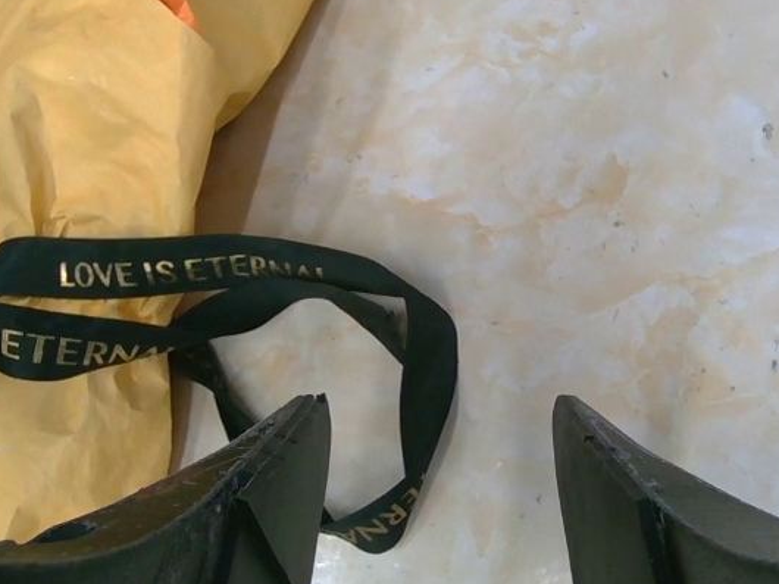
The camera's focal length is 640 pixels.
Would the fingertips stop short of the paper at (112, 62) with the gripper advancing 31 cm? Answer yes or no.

no

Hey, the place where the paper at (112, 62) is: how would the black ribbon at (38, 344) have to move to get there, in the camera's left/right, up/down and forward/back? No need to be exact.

right: 1 cm / up: 11 cm / forward: 3 cm

